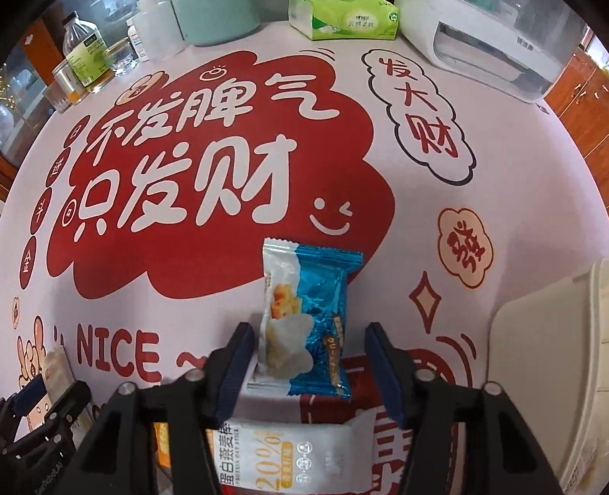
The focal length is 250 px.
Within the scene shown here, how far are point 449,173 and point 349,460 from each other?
0.190m

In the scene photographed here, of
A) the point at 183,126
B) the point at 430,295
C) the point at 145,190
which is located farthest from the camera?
the point at 183,126

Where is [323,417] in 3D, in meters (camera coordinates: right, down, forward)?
(0.009, 0.086, 0.102)

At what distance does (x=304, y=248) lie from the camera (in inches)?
4.71

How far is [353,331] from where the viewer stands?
117 millimetres

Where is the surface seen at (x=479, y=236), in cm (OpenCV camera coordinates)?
(11.7, -0.9, 13.4)

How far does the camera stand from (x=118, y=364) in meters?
0.109

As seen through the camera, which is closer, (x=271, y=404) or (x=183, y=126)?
(x=271, y=404)

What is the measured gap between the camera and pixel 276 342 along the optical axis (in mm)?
98

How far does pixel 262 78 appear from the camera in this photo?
0.627 ft

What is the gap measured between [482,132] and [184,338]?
0.958 ft

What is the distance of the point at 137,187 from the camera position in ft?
0.501

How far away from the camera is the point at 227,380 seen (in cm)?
7.5

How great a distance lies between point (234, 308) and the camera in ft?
0.401

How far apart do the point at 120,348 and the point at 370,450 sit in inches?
6.35

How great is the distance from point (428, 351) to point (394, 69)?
0.267 metres

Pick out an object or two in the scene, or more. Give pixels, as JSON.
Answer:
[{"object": "green tissue pack", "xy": [344, 16]}, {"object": "white appliance", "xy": [488, 40]}, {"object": "teal vessel", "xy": [220, 12]}, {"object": "cream plastic container", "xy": [568, 368]}]

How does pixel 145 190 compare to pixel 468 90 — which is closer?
pixel 145 190
